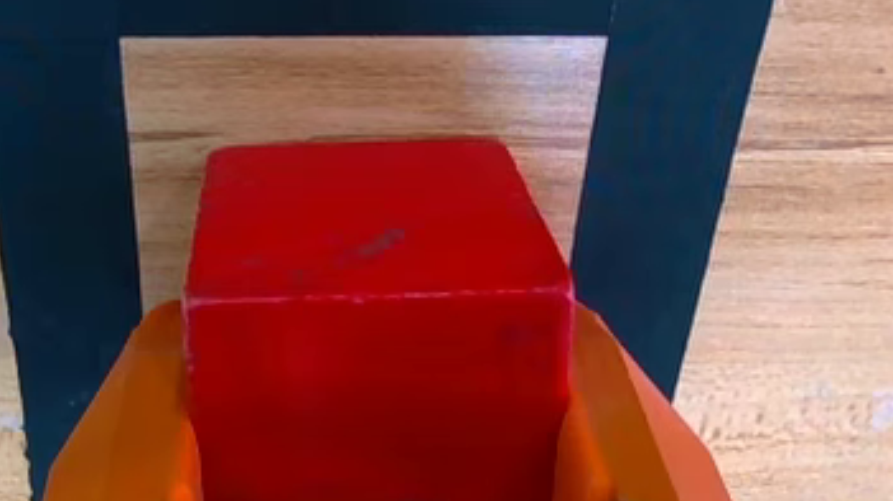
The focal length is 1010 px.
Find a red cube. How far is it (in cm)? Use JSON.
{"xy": [380, 293], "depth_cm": 10.6}
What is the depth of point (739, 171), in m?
0.137
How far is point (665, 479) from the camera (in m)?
0.103
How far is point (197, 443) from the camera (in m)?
0.115
